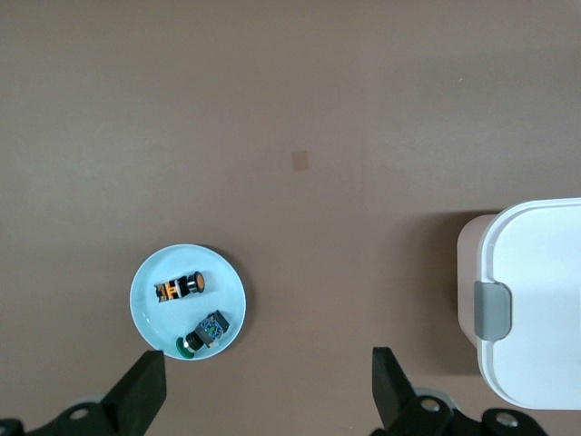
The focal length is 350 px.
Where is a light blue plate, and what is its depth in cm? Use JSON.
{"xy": [164, 322], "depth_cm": 57.0}
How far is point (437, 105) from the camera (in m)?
0.516
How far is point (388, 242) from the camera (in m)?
0.536
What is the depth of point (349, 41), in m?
0.518
